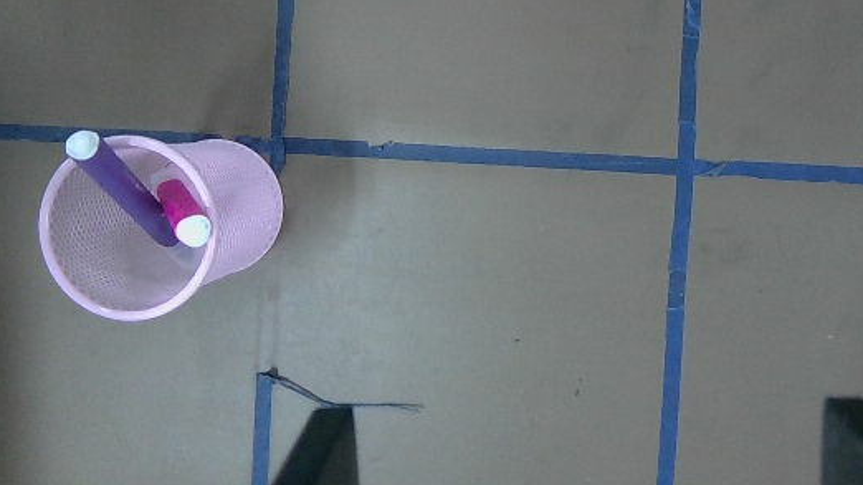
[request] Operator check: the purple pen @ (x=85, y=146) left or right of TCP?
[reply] Left
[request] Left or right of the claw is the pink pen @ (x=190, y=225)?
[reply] Left
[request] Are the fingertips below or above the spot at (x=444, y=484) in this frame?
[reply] Above
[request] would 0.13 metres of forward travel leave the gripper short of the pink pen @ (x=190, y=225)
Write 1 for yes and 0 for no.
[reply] 1
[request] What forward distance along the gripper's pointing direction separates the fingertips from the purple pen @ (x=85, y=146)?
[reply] 0.157 metres
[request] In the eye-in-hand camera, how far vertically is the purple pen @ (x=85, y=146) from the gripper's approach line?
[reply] 0.039 metres up
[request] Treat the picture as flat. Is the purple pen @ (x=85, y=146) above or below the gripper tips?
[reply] Above
